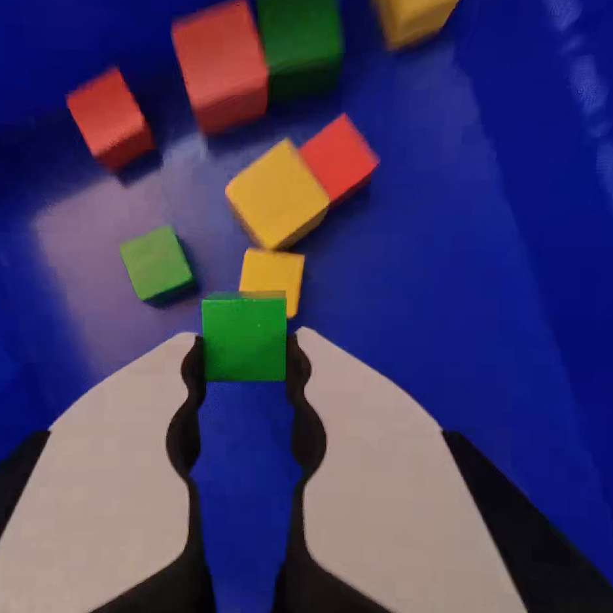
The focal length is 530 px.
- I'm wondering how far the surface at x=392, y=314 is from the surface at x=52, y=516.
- ~15.1 centimeters
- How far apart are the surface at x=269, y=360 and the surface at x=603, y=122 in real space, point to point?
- ~11.0 centimeters
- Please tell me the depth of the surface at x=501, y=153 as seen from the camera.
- ~20.1 centimeters
